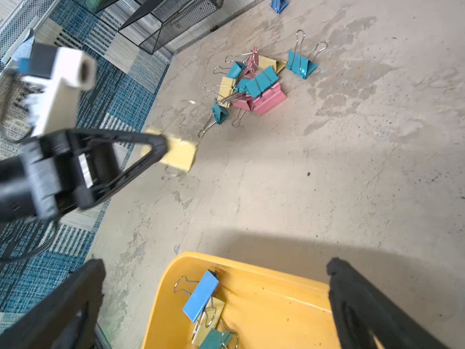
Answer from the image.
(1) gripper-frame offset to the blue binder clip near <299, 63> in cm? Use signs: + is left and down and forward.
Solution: (-12.3, -2.9, 30.3)
